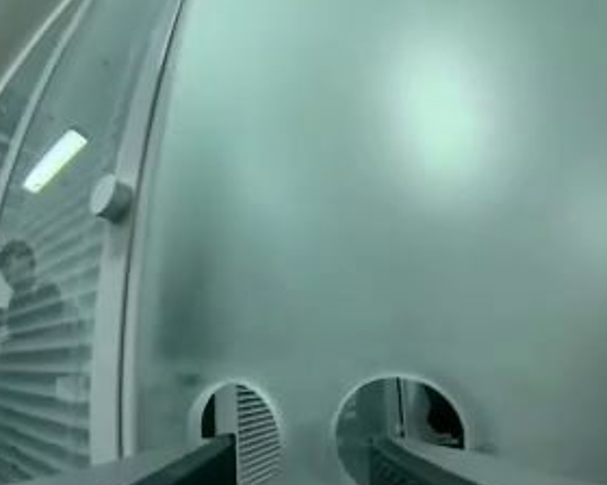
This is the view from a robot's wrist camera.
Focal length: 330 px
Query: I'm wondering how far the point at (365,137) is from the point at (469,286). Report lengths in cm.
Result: 8.2
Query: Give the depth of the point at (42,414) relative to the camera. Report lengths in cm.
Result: 21.4
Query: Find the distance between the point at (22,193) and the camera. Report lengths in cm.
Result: 38.5
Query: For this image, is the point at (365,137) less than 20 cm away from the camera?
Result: yes
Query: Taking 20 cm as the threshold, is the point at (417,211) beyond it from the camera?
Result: no
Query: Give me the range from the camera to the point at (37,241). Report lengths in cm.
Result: 30.1
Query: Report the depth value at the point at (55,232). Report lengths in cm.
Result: 28.1
